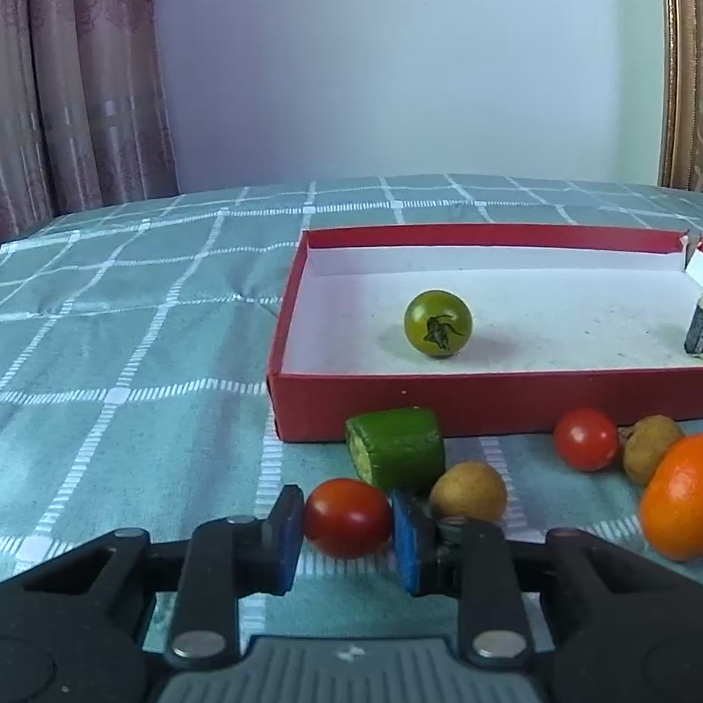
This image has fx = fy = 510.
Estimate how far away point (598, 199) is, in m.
0.556
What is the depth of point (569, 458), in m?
0.186
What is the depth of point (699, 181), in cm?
86.8
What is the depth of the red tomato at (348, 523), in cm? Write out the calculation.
Actual span ≈ 2.3 cm
Edges: (348, 479), (348, 558)
Span in pixels = 558 - 479 = 79 px
Depth = focal length * actual span / span in pixels = 510 * 2.3 / 79 = 14.8 cm
